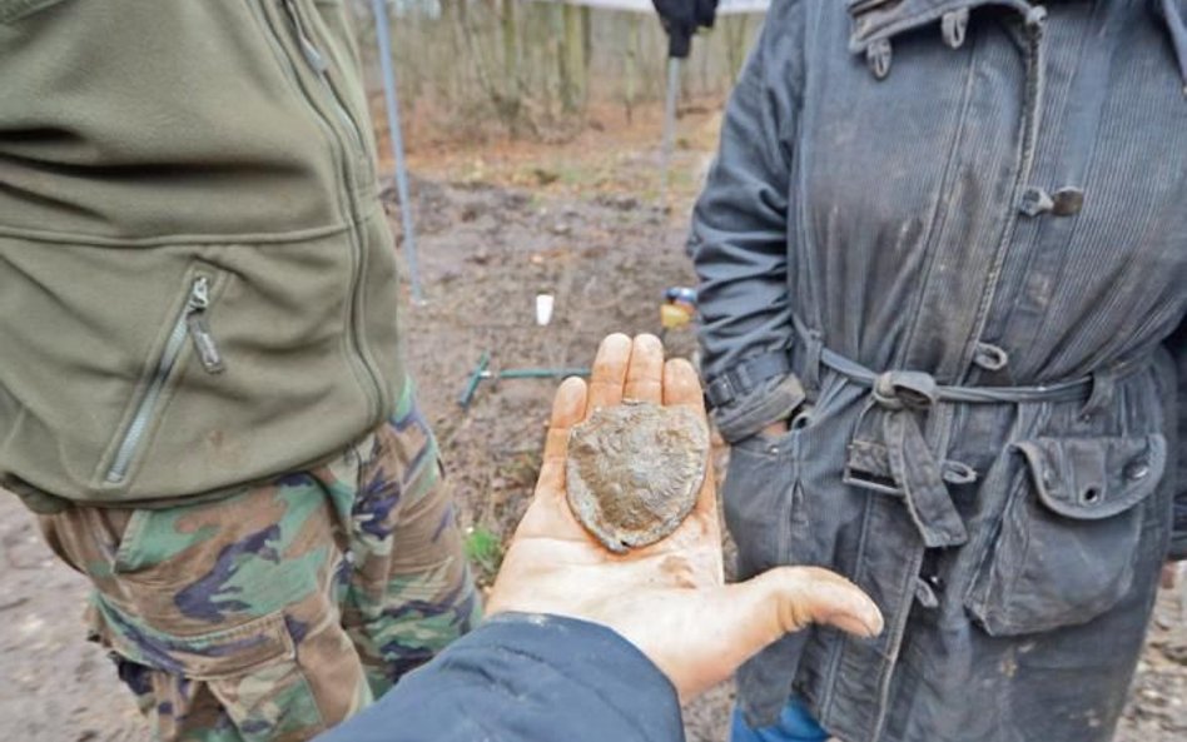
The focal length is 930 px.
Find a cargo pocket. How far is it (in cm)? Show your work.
Location: (1066, 534)
Edge pixels: (998, 635), (1133, 437)
Span in pixels = sqrt((1133 - 998)^2 + (635 - 437)^2) = 240 px
True span: about 20.9 cm
Depth = focal length * true span / span in pixels = 930 * 20.9 / 240 = 81.0 cm
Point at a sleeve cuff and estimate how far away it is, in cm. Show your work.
Location: (760, 408)
Edge pixels: (719, 429), (803, 386)
Span in pixels = sqrt((803 - 719)^2 + (429 - 386)^2) = 94 px
True span: about 9.4 cm
Depth = focal length * true span / span in pixels = 930 * 9.4 / 94 = 93.0 cm
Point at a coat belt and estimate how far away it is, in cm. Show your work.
Location: (913, 411)
Edge pixels: (858, 426), (1143, 365)
Span in pixels = sqrt((1143 - 858)^2 + (426 - 365)^2) = 291 px
True span: about 26.0 cm
Depth = focal length * true span / span in pixels = 930 * 26.0 / 291 = 83.1 cm
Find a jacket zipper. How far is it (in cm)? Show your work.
Location: (164, 371)
Edge pixels: (109, 483), (209, 280)
Span in pixels = sqrt((209 - 109)^2 + (483 - 280)^2) = 226 px
True span: about 18.7 cm
Depth = focal length * true span / span in pixels = 930 * 18.7 / 226 = 77.0 cm
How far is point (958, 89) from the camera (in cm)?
76.7
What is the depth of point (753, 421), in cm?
92.5
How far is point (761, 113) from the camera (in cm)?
92.0
